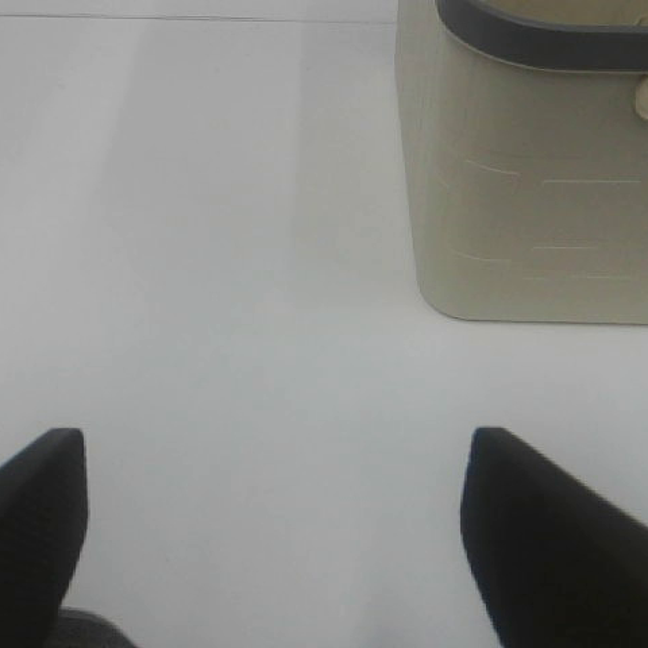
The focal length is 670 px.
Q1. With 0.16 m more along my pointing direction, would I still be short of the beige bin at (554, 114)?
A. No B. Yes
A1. B

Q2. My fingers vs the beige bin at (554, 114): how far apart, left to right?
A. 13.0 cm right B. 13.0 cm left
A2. A

